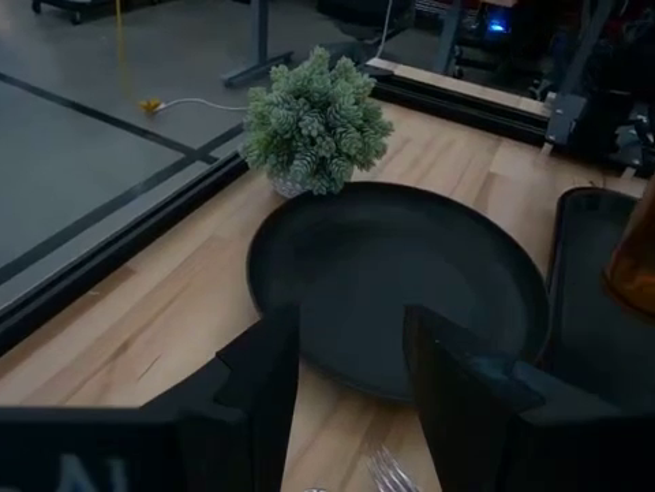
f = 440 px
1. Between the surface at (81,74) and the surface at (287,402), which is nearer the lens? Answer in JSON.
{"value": "surface at (287,402)"}
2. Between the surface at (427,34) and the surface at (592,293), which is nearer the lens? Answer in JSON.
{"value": "surface at (592,293)"}
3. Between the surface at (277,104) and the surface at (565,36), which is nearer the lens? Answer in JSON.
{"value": "surface at (277,104)"}
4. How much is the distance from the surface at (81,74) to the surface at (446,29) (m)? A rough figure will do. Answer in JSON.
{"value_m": 2.1}
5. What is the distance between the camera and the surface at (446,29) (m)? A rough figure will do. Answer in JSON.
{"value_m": 2.4}
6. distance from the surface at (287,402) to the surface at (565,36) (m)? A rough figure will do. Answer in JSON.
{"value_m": 3.7}
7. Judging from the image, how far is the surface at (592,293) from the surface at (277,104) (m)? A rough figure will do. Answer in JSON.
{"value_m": 0.3}
